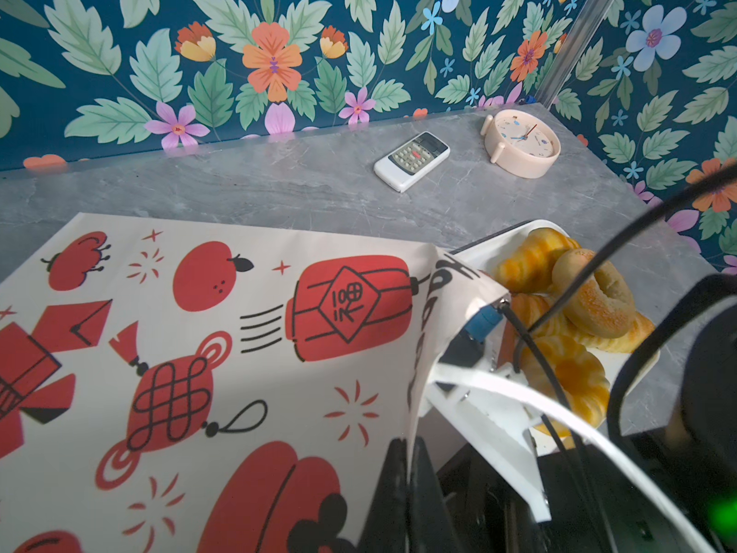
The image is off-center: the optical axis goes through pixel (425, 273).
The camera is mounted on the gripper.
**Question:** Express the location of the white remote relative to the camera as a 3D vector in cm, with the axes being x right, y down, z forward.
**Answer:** [0.0, -15.8, 44.3]

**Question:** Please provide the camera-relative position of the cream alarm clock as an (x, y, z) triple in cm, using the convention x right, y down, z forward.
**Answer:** [18.7, -21.9, 51.7]

